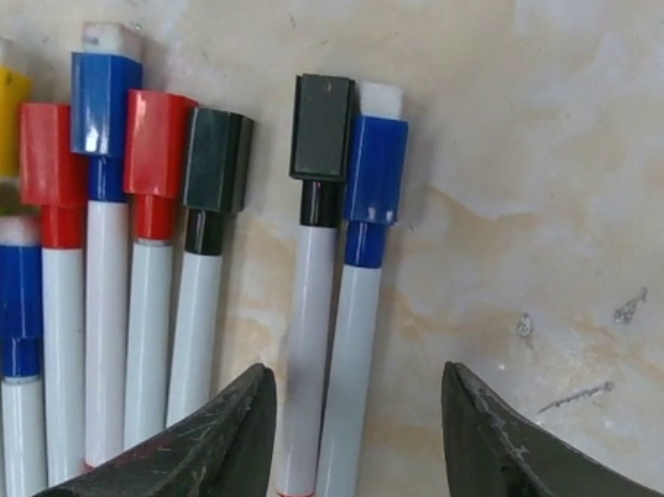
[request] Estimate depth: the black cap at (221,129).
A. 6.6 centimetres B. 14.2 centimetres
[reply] B. 14.2 centimetres
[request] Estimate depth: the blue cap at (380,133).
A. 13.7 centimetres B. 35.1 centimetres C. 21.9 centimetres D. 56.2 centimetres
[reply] A. 13.7 centimetres
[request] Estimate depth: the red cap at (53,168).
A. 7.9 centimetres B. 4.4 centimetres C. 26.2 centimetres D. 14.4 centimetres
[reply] D. 14.4 centimetres
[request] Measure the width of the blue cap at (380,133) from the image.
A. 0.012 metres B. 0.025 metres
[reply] A. 0.012 metres
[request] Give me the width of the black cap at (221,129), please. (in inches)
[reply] 0.6 inches
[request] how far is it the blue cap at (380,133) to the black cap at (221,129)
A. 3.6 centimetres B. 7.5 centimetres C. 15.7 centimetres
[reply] A. 3.6 centimetres
